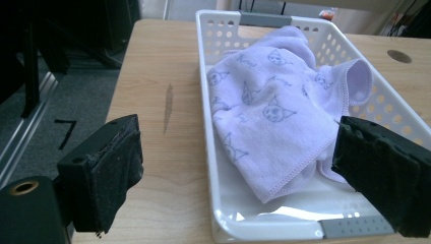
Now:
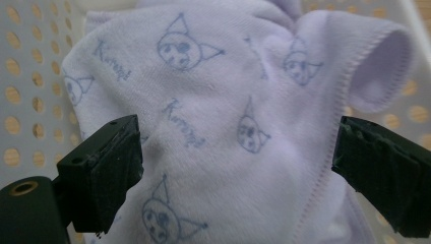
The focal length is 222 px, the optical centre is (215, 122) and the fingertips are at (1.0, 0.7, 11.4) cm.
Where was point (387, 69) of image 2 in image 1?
[363, 84]
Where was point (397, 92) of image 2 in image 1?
[370, 92]
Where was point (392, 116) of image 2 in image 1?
[371, 104]
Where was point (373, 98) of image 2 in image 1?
[360, 98]
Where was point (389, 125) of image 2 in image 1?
[369, 110]
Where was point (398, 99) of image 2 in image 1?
[371, 95]
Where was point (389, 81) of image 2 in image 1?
[365, 89]
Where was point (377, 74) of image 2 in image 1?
[359, 88]
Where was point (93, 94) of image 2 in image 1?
[226, 79]
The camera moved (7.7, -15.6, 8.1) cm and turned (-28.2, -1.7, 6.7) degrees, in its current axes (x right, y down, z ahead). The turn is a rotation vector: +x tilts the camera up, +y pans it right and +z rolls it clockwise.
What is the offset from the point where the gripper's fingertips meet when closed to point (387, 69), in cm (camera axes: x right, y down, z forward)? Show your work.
Same point in image 1: (363, 84)
Lens distortion: small
With the camera's turn undone = (363, 84) rotated by (28.2, 1.7, -6.7) degrees = (402, -80)
Disparity in y = -80 − 69 = -149 px
Pixels from centre = -80 − 122 = -202 px
Depth = (focal length × move down − pixels from centre × move ahead) ÷ disparity = (222 × (-15.6) − (-202) × 8.1) ÷ (-149) = (-3463.2 − (-1636.2)) ÷ (-149) = -1827 ÷ (-149) = 12.3 cm
Right of the camera = (x − centre x) × depth ÷ focal length = (387 − 215) × 12.3 ÷ 222 = 9.5 cm
Down from the camera = (y − centre y) × depth ÷ focal length = (69 − 122) × 12.3 ÷ 222 = -2.9 cm
From the fingertips = (right, down, depth) − fingertips = (9.5, -2.9, 12.3) − (1.0, 0.7, 11.4) = (8.5, -3.6, 0.9) cm
Between the fingers? no
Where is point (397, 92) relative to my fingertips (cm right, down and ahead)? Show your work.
Same point in image 1: (370, 92)
Lens distortion: small
With the camera's turn undone = (370, 92) rotated by (28.2, 1.7, -6.7) degrees = (408, -68)
Disparity in y = -68 − 92 = -160 px
Pixels from centre = -68 − 122 = -190 px
Depth = (focal length × move down − pixels from centre × move ahead) ÷ disparity = (222 × (-15.6) − (-190) × 8.1) ÷ (-160) = (-3463.2 − (-1539)) ÷ (-160) = -1924.2 ÷ (-160) = 12.0 cm
Right of the camera ≈ 10.0 cm
Down from the camera ≈ -1.7 cm
From the fingertips = (right, down, depth) − fingertips = (10.0, -1.7, 12.0) − (1.0, 0.7, 11.4) = (9.0, -2.4, 0.6) cm
Between the fingers? no
